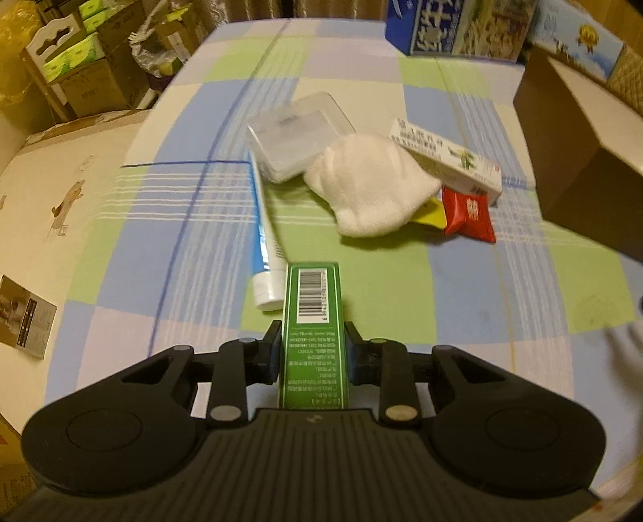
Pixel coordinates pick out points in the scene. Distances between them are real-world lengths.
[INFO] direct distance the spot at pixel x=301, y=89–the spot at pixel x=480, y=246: 29.4 centimetres.
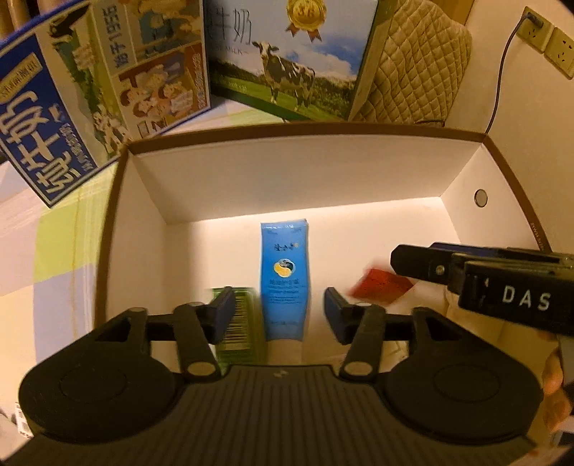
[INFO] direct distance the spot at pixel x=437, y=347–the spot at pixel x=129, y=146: 21.0 centimetres.
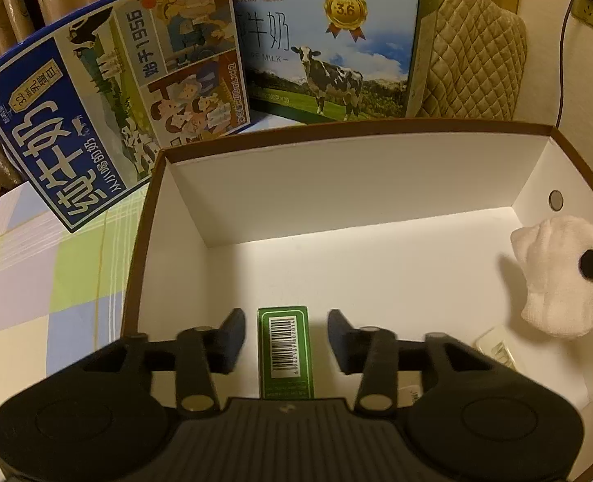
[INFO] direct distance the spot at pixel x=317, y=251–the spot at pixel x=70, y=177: 27.3 centimetres.
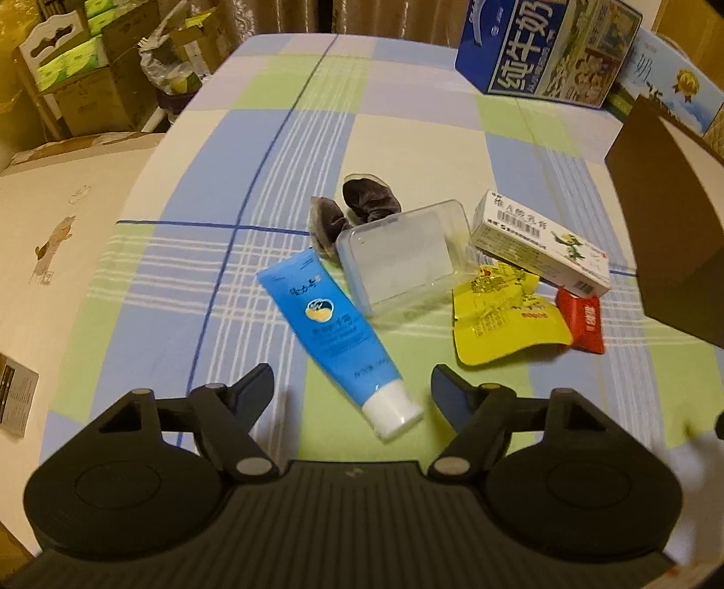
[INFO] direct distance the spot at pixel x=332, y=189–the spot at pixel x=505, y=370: 19.5 centimetres.
